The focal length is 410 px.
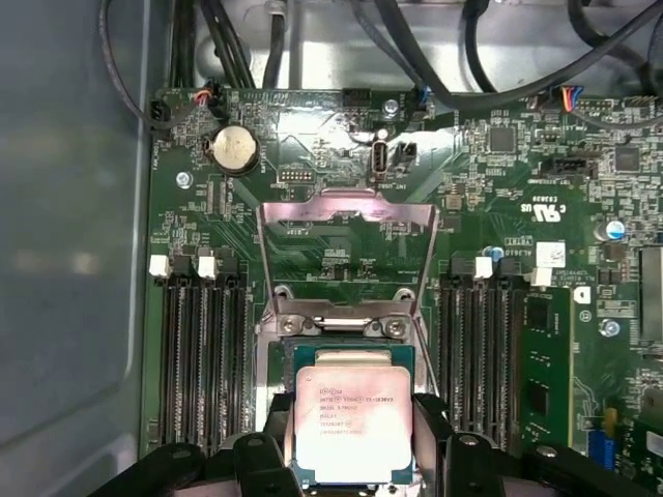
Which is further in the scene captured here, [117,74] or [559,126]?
[559,126]

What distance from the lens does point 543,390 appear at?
0.531 feet

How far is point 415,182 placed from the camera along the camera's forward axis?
18.8cm

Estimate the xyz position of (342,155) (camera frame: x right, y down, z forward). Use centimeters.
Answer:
(0.6, -4.5, 18.9)

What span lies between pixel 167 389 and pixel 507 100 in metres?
0.199

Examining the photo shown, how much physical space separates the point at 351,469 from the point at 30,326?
0.118 meters

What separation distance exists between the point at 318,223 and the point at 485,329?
3.47 inches

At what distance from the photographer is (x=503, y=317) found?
181 mm

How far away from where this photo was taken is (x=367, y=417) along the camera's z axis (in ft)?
0.501

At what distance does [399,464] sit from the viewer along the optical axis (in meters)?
0.153

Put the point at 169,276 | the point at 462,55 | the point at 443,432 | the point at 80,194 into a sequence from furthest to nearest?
the point at 462,55 → the point at 169,276 → the point at 80,194 → the point at 443,432

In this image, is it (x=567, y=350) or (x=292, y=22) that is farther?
(x=292, y=22)

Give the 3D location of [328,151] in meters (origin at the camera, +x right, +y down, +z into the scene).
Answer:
(0.000, -0.047, 0.190)

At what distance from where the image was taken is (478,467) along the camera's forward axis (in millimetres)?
94

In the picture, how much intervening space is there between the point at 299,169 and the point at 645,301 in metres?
0.166

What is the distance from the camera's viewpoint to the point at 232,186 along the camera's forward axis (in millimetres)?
189

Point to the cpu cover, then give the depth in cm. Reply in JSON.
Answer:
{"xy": [347, 210], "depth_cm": 18.7}

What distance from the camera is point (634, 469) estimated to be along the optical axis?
16.0 cm
